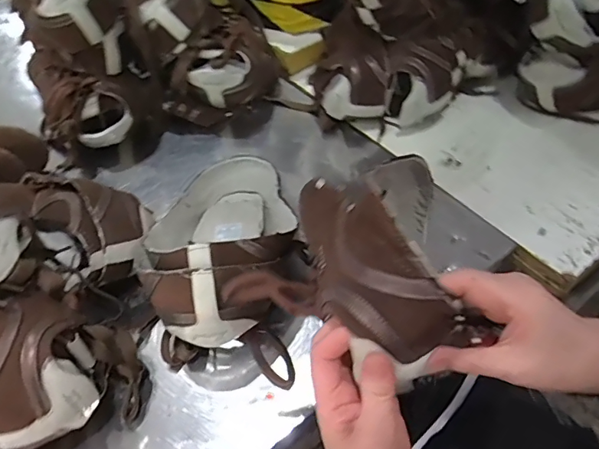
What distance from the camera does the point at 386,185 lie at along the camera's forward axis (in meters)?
0.504

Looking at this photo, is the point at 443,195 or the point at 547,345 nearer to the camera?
the point at 547,345

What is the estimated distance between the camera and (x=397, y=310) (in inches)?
11.45

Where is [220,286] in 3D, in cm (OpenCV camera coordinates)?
(-7.3, 5.7, 43.4)

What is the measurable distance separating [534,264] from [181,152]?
520mm

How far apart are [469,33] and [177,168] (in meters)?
0.486

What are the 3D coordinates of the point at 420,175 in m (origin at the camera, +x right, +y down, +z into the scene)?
(0.125, -0.051, 0.489)

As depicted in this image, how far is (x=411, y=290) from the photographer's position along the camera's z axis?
291 millimetres

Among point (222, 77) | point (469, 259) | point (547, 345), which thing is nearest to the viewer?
point (547, 345)

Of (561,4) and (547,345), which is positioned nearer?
(547,345)

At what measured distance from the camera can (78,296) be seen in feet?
1.473

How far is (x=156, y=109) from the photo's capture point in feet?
2.416

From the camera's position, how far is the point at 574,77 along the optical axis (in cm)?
66.8

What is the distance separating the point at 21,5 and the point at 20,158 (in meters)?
0.224

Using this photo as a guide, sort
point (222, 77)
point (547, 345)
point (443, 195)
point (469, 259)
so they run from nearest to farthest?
point (547, 345) → point (469, 259) → point (443, 195) → point (222, 77)

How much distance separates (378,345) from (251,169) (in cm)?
36.5

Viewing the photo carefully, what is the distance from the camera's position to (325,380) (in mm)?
307

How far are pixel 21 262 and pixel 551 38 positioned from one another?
2.240ft

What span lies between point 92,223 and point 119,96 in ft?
0.903

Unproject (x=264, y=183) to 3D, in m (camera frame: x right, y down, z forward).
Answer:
(-0.044, -0.052, 0.597)

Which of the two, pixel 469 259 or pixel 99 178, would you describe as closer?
pixel 469 259

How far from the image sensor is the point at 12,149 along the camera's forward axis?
65.7 centimetres

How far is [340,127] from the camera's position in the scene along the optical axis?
2.405ft
